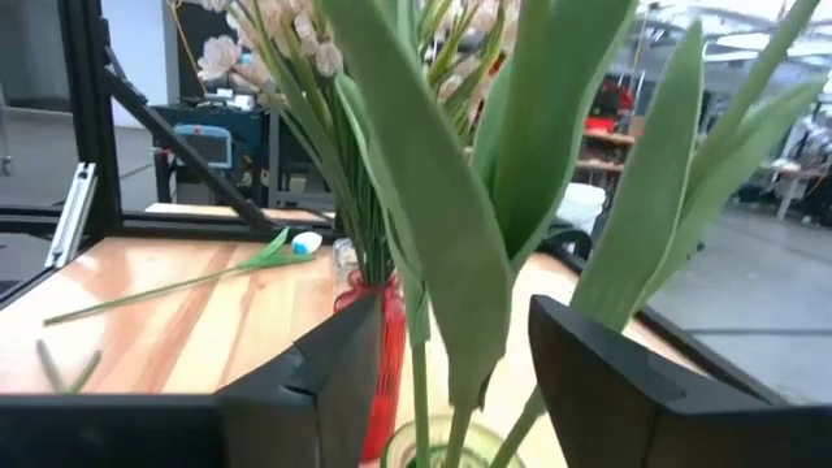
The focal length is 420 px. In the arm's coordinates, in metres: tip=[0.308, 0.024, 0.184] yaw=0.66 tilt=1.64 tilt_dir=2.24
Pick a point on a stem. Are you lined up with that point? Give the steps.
Stem: at (460, 421)
Going straight down, the gripper lands at: (459, 307)
Error right in the picture ≈ 0.003 m
Error up in the picture ≈ -0.001 m
Picture right, in the arm's axes = (cos(yaw), sin(yaw)) = (cos(0.66), sin(0.66)) = (0.790, 0.613)
Picture up, in the arm's axes = (-sin(yaw), cos(yaw)) = (-0.613, 0.790)
Move = error right × picture right + error up × picture up = 0.003 × (0.790, 0.613) + (-0.001) × (-0.613, 0.790) = (0.003, 0.001) m
Target = tip + move = (0.308, 0.024) + (0.003, 0.001) = (0.311, 0.025) m
Length of the move = √(0.003² + 0.001²) = 0.003 m
Lined up (within 0.02 m)? 0.003 < 0.02, so yes
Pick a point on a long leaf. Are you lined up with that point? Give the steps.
Long leaf: at (637, 238)
Going straight down, the gripper lands at: (459, 307)
Error right in the picture ≈ 0.042 m
Error up in the picture ≈ -0.002 m
Picture right, in the arm's axes = (cos(yaw), sin(yaw)) = (cos(0.66), sin(0.66)) = (0.790, 0.613)
Picture up, in the arm's axes = (-sin(yaw), cos(yaw)) = (-0.613, 0.790)
Move = error right × picture right + error up × picture up = 0.042 × (0.790, 0.613) + (-0.002) × (-0.613, 0.790) = (0.034, 0.024) m
Target = tip + move = (0.308, 0.024) + (0.034, 0.024) = (0.342, 0.048) m
Length of the move = √(0.034² + 0.024²) = 0.042 m
Lined up (within 0.02 m)? 0.042 ≥ 0.02, so no
